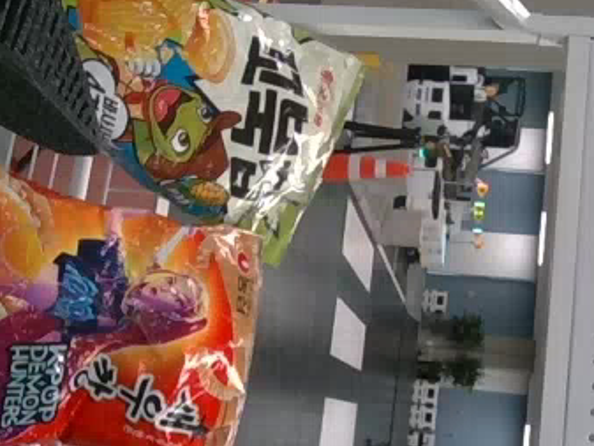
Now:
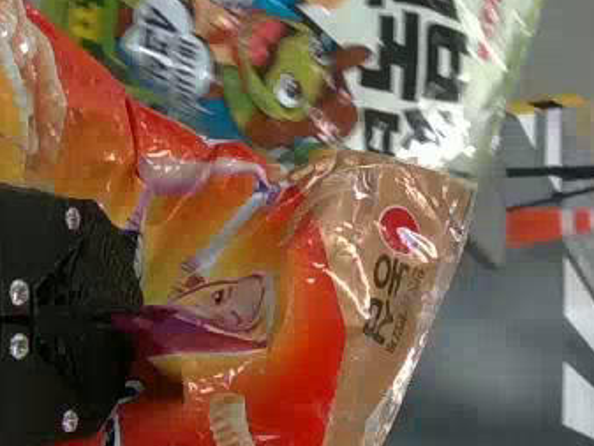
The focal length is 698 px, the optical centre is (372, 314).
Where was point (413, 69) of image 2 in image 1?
[269, 131]
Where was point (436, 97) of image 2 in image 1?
[282, 152]
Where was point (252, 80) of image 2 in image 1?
[156, 131]
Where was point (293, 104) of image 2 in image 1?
[182, 150]
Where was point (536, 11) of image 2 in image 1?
[356, 89]
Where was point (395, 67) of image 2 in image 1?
[257, 129]
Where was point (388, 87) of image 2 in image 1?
[250, 143]
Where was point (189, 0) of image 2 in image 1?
[114, 69]
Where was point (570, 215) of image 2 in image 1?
[357, 160]
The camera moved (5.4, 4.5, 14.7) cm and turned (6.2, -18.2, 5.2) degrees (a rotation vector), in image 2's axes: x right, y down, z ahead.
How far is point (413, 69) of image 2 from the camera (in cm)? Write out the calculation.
Match in image 1: (269, 131)
Lens distortion: small
With the camera's turn undone = (269, 131) rotated by (-6.2, 18.2, -5.2) degrees = (480, 210)
Shift in y = 210 - 69 = 141 px
Pixels from centre = 210 - 314 = -104 px
Depth = (focal length * move down - pixels from centre * move ahead) / shift = (698 * 4.5 - (-104) * 14.7) / 141 = (3141 - (-1528.8)) / 141 = 4669.8 / 141 = 33.1 cm
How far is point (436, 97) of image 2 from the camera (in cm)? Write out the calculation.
Match in image 1: (282, 152)
Lens distortion: small
With the camera's turn undone = (282, 152) rotated by (-6.2, 18.2, -5.2) degrees = (494, 228)
Shift in y = 228 - 97 = 131 px
Pixels from centre = 228 - 314 = -86 px
Depth = (focal length * move down - pixels from centre * move ahead) / shift = (698 * 4.5 - (-86) * 14.7) / 131 = (3141 - (-1264.2)) / 131 = 4405.2 / 131 = 33.6 cm
